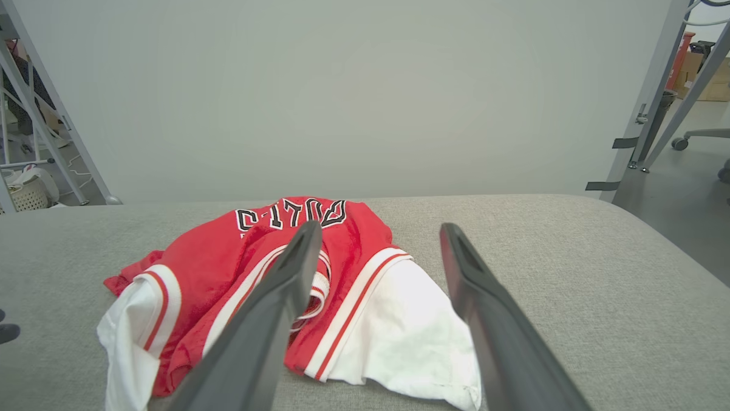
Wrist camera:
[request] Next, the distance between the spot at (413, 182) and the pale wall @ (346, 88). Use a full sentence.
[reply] The segment joining the spot at (413, 182) and the pale wall @ (346, 88) has a length of 22.2 centimetres.
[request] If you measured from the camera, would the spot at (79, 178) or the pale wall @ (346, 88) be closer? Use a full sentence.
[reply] Comparing the spot at (79, 178) and the pale wall @ (346, 88), the smaller distance from the camera belongs to the pale wall @ (346, 88).
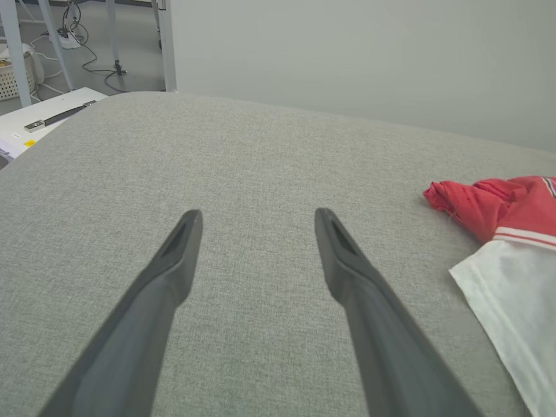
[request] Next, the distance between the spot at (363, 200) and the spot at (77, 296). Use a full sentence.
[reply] The segment joining the spot at (363, 200) and the spot at (77, 296) has a length of 24.2 centimetres.
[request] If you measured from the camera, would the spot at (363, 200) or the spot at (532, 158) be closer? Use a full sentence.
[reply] Comparing the spot at (363, 200) and the spot at (532, 158), the smaller distance from the camera belongs to the spot at (363, 200).
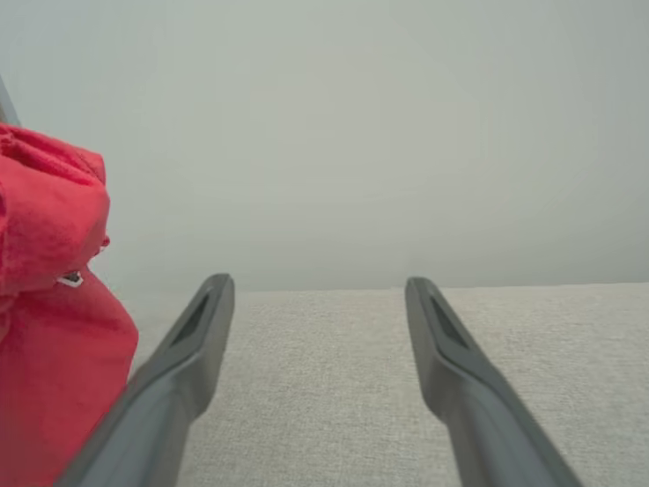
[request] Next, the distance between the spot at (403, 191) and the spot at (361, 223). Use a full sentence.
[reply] The segment joining the spot at (403, 191) and the spot at (361, 223) has a length of 7.4 centimetres.
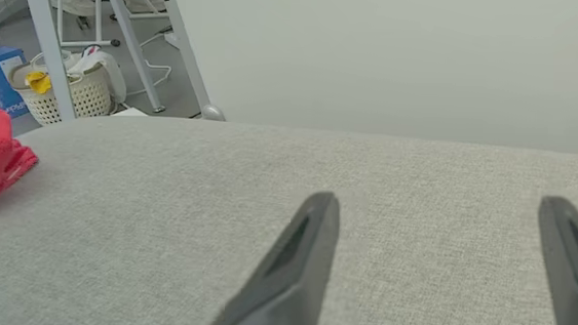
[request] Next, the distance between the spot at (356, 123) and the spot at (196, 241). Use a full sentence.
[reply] The segment joining the spot at (356, 123) and the spot at (196, 241) has a length of 41.2 centimetres.
